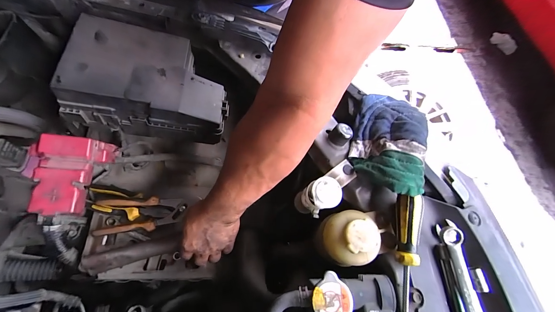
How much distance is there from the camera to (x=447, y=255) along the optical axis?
1.116ft

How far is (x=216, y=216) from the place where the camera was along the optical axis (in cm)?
36.8

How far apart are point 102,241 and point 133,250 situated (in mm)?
83

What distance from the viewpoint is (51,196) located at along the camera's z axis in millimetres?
290

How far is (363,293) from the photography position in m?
0.301

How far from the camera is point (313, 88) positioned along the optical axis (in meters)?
0.230

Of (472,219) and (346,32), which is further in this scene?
(472,219)

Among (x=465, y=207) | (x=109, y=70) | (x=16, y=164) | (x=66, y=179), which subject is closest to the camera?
(x=66, y=179)

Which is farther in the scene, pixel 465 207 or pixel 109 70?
pixel 465 207

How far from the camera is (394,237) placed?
0.339 m

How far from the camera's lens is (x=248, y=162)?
30.4cm

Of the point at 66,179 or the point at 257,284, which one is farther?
the point at 257,284

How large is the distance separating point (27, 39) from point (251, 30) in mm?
326

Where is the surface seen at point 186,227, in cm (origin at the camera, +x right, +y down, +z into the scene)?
(-14.7, 11.5, 38.9)

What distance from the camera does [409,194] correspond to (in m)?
0.323

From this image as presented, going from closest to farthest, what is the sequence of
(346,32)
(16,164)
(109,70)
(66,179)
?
(346,32) → (66,179) → (109,70) → (16,164)

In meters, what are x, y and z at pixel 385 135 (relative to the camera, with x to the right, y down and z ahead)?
(0.165, -0.031, 0.368)

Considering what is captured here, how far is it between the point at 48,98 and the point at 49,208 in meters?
0.297

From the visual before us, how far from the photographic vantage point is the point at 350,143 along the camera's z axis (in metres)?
0.383

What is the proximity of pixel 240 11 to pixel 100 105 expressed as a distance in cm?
25.4

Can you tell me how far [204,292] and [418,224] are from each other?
15.91 inches

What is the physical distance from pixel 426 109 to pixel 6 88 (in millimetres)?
1736

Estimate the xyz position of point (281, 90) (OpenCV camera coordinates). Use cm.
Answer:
(0.4, -6.8, 25.1)
